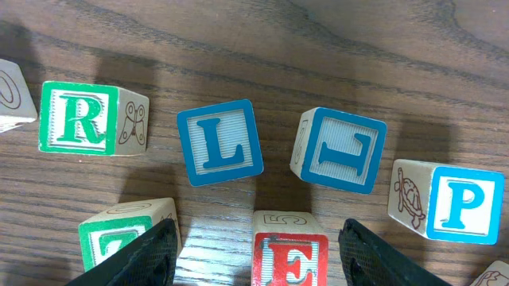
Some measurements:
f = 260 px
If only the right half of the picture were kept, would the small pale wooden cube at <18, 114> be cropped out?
yes
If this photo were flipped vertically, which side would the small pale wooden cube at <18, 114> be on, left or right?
left
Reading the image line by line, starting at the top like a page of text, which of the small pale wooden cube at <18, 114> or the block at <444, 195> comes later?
the block
